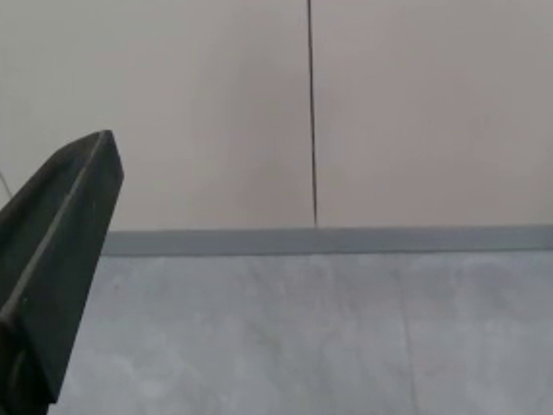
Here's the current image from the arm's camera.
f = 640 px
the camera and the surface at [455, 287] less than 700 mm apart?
no
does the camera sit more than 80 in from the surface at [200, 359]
no
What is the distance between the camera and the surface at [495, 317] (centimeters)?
89.0
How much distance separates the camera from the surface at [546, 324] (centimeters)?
87.2
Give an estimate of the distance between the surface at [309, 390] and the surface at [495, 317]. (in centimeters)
29.0
